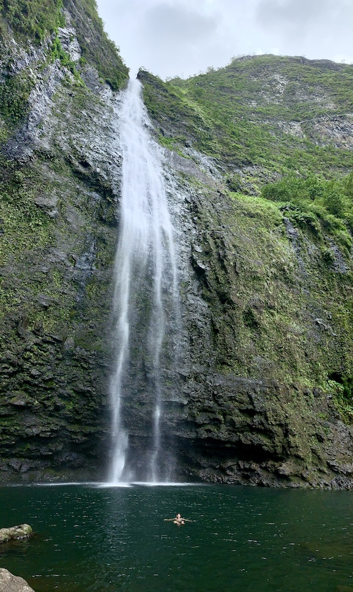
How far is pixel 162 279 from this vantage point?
21.0m

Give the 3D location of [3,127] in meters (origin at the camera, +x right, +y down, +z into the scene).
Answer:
(-8.63, -8.38, 20.33)

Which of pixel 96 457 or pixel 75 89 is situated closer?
pixel 96 457

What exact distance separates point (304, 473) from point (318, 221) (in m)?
15.9

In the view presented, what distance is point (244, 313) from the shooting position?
66.1 ft

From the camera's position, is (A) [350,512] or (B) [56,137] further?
(B) [56,137]

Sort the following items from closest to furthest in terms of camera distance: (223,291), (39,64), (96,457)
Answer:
(96,457), (223,291), (39,64)

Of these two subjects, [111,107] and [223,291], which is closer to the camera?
[223,291]

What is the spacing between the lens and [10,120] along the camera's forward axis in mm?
20672

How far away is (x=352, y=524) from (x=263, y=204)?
20.4 m

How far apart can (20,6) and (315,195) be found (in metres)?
22.4

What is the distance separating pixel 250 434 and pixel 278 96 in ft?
160

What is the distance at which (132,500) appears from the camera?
12.8 metres

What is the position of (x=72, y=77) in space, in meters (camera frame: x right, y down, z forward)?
(-6.99, -14.66, 27.41)

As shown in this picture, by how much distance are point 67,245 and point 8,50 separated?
37.9ft

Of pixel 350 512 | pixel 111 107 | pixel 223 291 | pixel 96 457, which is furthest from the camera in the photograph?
pixel 111 107

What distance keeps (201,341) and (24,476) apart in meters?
9.19

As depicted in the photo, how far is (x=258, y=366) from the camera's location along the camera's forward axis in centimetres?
1883

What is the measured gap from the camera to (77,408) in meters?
16.5

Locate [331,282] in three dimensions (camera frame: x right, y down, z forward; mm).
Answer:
(9001, -782, 23641)

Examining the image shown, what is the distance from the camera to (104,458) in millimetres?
16906

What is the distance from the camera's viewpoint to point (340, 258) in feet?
81.4

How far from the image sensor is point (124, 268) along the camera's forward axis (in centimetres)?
2059
